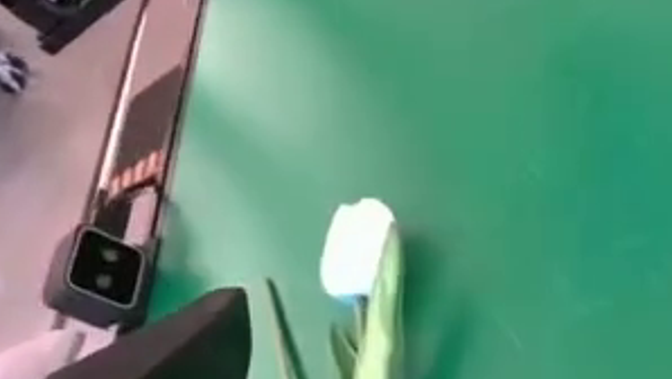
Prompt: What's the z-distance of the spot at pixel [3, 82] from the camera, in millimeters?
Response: 4317 mm

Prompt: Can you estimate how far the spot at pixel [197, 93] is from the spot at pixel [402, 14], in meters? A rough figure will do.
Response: 0.21 m

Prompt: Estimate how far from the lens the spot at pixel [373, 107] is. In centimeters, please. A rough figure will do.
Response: 42 cm

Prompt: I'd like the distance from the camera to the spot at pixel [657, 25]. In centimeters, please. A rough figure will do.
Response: 31 cm

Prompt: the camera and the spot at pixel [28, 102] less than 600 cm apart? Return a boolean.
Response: true

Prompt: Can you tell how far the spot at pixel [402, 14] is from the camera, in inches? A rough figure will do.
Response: 18 in

